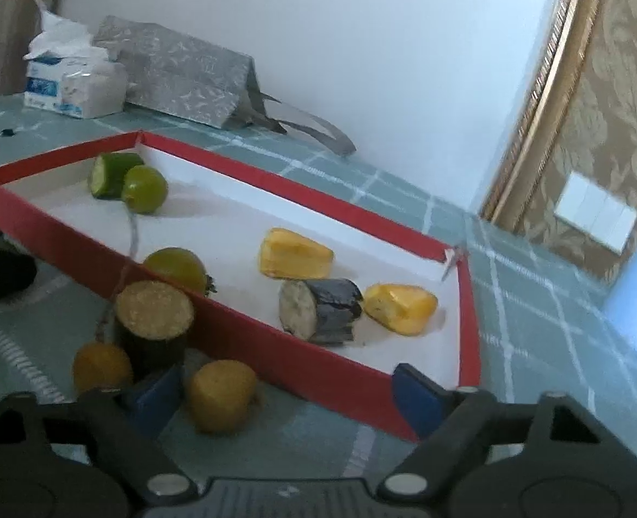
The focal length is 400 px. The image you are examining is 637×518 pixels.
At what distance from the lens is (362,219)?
341 mm

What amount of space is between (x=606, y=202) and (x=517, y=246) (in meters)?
0.262

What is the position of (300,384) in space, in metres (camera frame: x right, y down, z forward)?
(-0.008, 0.056, 0.176)

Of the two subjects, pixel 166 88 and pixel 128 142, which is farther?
pixel 166 88

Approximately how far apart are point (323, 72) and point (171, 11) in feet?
1.365

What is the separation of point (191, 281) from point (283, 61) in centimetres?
73.2

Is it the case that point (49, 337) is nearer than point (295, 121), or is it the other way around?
point (49, 337)

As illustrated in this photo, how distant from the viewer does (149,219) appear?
27.5cm

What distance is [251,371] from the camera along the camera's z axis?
0.156 meters

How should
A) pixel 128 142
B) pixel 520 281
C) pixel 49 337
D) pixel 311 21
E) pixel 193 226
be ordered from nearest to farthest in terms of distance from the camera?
1. pixel 49 337
2. pixel 193 226
3. pixel 128 142
4. pixel 520 281
5. pixel 311 21

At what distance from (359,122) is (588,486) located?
0.806 meters

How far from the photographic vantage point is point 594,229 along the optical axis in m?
0.639

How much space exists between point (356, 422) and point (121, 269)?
135 mm

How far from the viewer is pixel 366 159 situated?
813mm

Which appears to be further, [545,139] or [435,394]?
[545,139]

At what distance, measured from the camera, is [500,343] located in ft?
0.959

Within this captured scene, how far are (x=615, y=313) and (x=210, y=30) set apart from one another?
93.8 cm

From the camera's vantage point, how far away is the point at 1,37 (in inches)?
28.16

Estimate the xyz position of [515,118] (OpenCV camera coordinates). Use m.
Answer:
(0.356, -0.251, 0.635)

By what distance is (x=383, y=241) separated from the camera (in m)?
0.339

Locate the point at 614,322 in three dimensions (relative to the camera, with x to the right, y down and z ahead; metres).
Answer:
(0.394, 0.080, 0.428)

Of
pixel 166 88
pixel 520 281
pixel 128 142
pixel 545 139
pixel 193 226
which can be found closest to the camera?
pixel 193 226

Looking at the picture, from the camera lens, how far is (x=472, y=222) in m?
0.578
